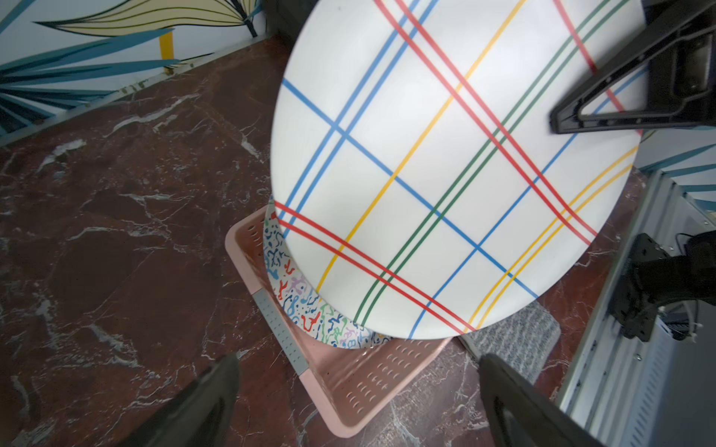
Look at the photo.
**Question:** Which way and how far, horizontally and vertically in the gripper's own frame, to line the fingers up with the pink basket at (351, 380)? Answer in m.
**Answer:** left by 0.006 metres, down by 0.199 metres

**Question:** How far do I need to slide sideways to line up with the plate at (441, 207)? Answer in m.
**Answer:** right by 0.058 metres

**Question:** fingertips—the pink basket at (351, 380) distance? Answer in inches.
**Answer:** 9.2 inches

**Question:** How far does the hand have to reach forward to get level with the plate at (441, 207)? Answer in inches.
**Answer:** 3.9 inches

